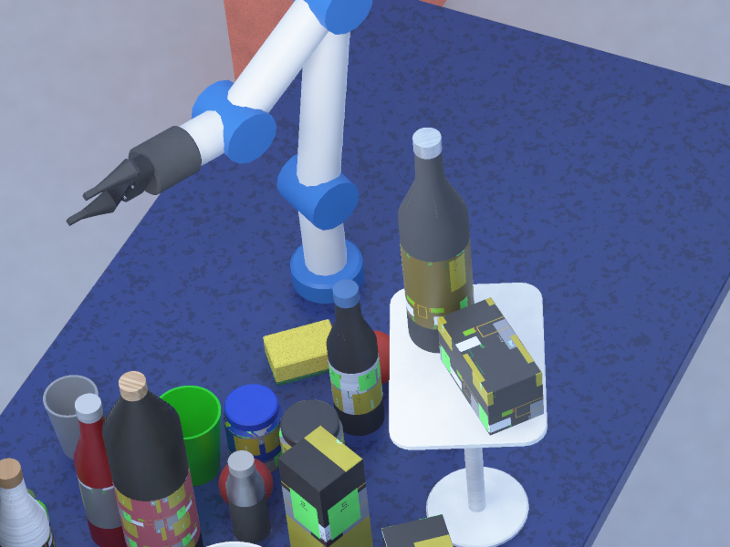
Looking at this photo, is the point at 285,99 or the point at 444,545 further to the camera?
the point at 285,99

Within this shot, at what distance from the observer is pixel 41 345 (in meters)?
4.916

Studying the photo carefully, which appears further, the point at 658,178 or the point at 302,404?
the point at 658,178

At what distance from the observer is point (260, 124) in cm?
342.0

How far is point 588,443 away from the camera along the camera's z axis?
3.504 meters

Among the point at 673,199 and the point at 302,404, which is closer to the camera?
the point at 302,404

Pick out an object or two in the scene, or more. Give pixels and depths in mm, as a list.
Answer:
- bottle (150, 469): 3253 mm
- cup (198, 429): 3517 mm

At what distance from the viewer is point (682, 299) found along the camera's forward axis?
364.8 cm

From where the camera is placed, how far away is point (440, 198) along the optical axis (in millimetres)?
3111

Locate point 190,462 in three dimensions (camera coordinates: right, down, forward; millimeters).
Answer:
(-206, 223, 3461)

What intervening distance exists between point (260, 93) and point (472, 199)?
1.562 ft

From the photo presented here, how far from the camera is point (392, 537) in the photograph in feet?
10.401

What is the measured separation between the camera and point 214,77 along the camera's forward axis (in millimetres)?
5329

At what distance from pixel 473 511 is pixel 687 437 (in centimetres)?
130.6

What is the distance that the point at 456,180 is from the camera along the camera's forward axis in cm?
381.7

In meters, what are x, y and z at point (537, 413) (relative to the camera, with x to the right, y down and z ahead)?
(0.188, 0.152, 3.188)

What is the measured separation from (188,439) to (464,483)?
1.087 ft

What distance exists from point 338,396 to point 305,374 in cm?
11.2
